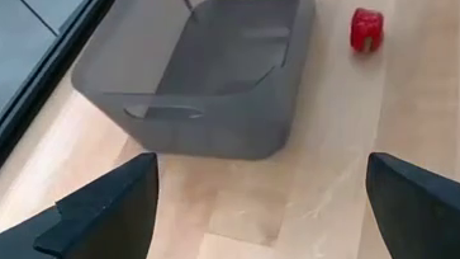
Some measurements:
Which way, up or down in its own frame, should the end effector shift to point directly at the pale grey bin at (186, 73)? down
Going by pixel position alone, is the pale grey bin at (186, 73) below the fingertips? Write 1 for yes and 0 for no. 0
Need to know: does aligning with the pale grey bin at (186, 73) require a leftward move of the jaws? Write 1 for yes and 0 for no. 1
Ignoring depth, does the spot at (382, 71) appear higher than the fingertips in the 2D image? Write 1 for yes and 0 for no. 1
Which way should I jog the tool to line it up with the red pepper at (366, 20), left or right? right
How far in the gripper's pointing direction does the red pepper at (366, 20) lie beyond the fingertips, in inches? 8.3
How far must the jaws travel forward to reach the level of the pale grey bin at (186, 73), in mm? 254
